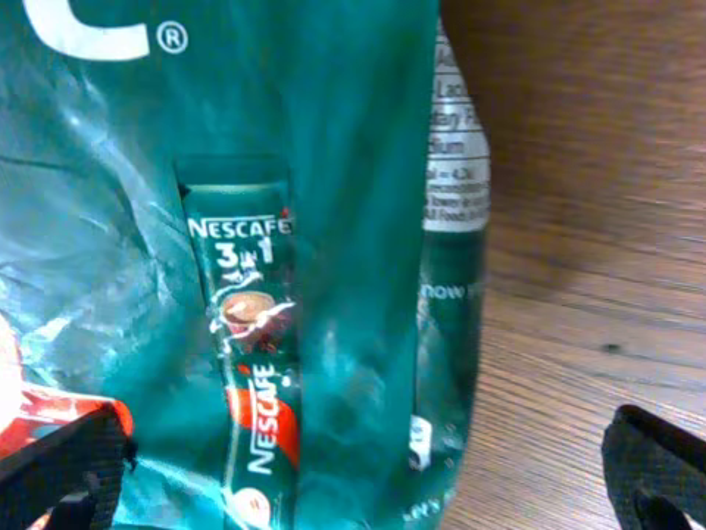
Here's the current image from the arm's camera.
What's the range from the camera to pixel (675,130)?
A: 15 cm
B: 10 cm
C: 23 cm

B

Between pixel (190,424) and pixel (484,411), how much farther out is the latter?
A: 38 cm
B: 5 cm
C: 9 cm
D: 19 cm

B

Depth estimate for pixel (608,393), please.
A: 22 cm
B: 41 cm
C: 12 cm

C

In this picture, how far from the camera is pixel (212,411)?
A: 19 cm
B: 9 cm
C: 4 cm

B

